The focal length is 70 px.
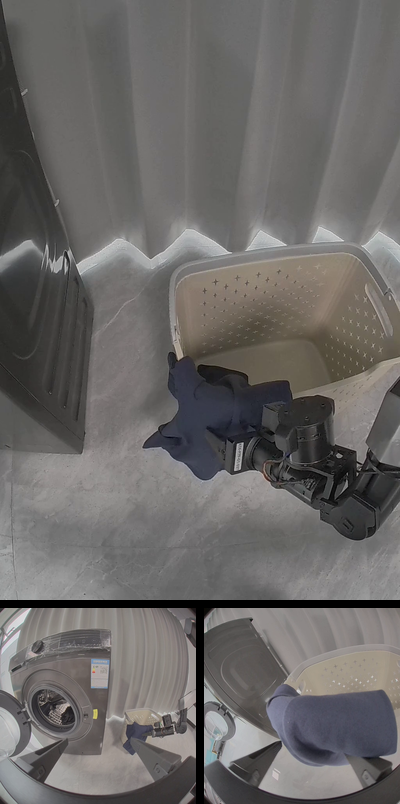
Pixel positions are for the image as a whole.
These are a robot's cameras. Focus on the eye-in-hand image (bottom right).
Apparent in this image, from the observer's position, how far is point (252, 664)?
10.55 inches

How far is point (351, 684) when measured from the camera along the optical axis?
253 millimetres

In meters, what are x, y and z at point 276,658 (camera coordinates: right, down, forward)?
(-0.183, -0.327, 0.407)

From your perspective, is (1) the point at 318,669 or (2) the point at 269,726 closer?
(1) the point at 318,669

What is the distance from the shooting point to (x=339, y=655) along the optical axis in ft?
0.605

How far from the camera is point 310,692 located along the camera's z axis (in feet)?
0.835

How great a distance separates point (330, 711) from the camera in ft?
0.152

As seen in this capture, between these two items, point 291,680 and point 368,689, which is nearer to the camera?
point 291,680

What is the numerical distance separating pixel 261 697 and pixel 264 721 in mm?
119

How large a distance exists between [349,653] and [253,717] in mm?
464

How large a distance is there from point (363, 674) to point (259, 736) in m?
1.001

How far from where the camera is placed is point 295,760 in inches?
13.42

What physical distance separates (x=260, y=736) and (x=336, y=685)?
844 mm

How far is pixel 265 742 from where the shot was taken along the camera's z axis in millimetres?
568

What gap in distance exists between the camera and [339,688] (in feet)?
0.935

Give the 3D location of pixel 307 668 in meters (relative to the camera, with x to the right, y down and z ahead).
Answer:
(0.016, -0.138, 0.231)

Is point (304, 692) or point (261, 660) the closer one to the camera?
point (304, 692)
